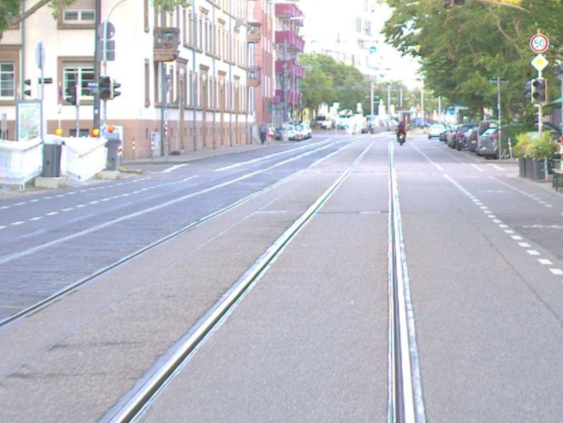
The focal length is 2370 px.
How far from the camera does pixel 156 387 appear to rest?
1393 centimetres

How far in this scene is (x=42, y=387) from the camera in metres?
14.0

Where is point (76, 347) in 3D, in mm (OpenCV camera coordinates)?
(-1413, 934, 16541)

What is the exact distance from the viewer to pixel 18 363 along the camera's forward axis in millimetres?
15542

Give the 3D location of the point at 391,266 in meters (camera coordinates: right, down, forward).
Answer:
(1.18, 0.59, 25.51)

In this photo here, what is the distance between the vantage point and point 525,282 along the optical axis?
76.1ft

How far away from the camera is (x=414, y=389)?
13.9 metres

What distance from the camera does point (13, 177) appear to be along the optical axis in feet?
175

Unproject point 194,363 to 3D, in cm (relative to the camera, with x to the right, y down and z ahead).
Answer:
(-55, 97, 1527)

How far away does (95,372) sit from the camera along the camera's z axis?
14862 mm

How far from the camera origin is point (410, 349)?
16389mm

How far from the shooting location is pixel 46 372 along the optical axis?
14889mm
